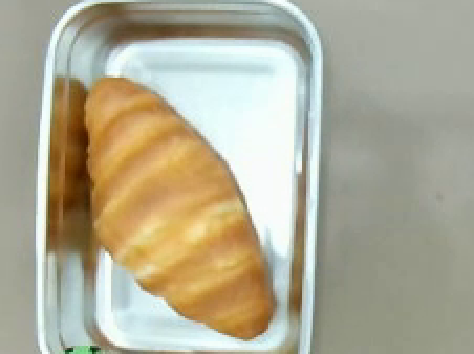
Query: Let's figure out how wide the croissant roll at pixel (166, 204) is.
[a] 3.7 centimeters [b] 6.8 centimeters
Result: [b] 6.8 centimeters
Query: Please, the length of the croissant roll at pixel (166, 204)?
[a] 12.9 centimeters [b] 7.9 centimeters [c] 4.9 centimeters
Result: [a] 12.9 centimeters
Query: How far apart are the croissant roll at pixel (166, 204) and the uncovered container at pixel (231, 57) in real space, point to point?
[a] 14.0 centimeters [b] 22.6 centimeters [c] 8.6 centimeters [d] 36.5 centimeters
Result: [c] 8.6 centimeters
